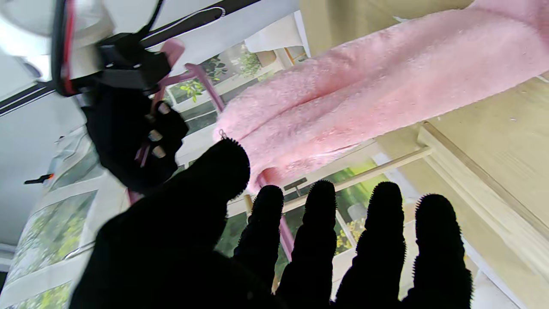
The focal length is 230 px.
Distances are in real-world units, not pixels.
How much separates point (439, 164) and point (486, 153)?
0.321 ft

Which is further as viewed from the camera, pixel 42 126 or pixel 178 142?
pixel 42 126

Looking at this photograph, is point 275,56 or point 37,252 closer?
point 37,252

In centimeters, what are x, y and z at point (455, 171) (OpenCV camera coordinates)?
(27.6, 2.6, 36.7)

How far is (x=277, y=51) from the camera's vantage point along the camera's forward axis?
962 millimetres

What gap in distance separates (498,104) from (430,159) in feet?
0.551

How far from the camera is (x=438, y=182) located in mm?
422

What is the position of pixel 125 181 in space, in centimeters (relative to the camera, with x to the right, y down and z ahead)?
(-15.9, 2.7, 23.8)

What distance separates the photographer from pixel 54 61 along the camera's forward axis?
184 mm

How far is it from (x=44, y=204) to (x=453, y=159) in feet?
3.927

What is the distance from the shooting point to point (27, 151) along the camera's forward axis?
3.498 feet

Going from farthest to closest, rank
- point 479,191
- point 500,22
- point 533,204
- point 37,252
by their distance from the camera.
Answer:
point 37,252 → point 479,191 → point 533,204 → point 500,22

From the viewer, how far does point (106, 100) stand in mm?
228

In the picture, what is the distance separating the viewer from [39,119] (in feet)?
3.261

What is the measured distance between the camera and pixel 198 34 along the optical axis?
2.798 feet

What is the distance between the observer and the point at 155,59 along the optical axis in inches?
8.22

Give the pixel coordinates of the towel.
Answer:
(364,94)

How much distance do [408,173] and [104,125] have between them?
533 millimetres
